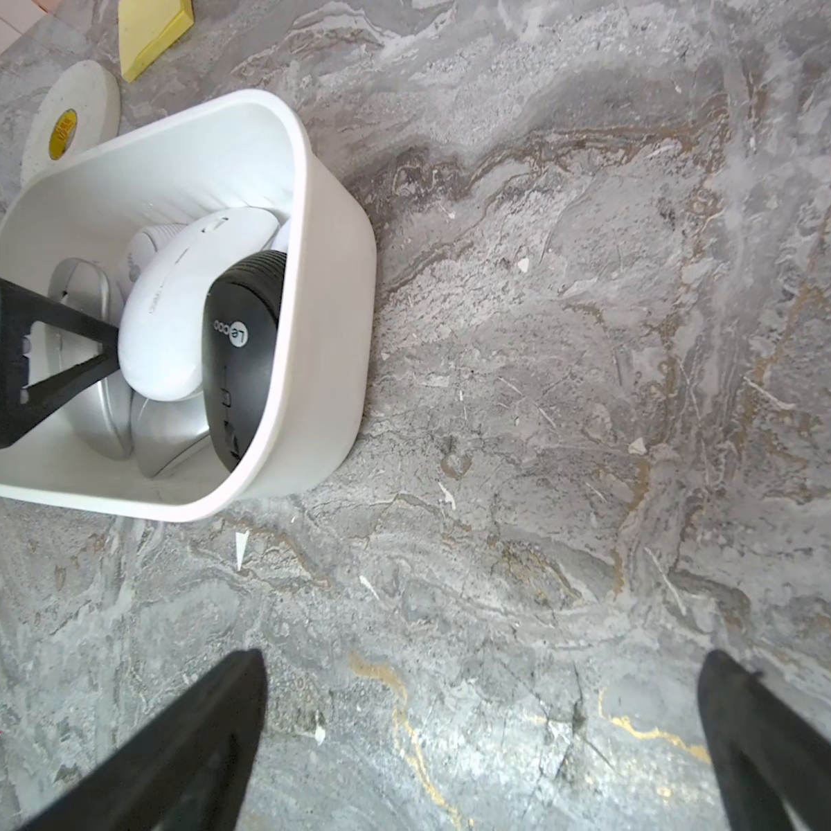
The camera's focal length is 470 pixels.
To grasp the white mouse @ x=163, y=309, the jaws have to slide left.
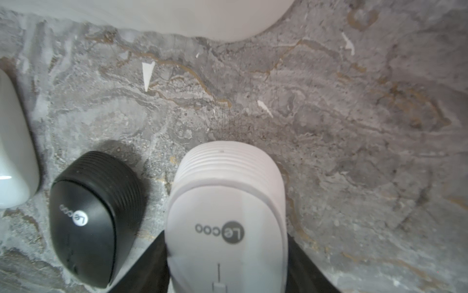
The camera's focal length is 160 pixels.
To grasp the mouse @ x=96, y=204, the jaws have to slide left.
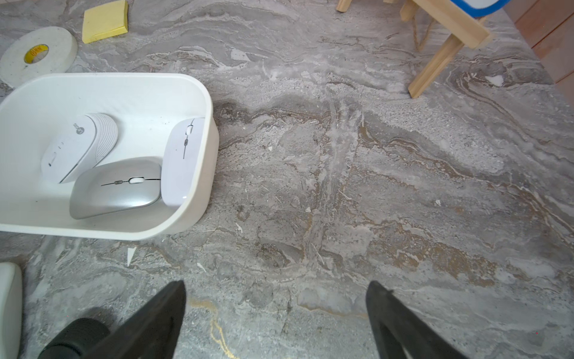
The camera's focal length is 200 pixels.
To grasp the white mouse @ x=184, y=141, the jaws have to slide left.
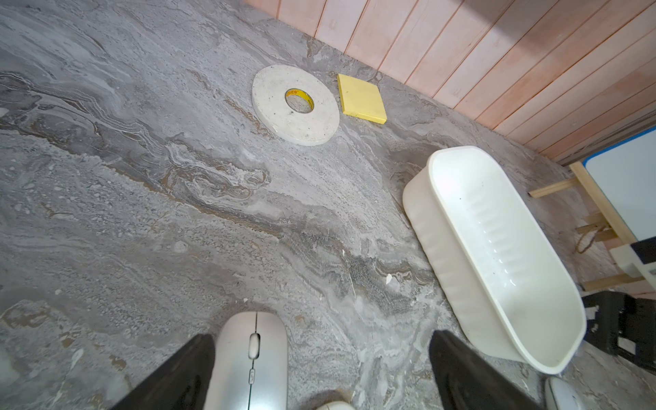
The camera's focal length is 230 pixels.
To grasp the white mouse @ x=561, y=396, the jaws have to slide right.
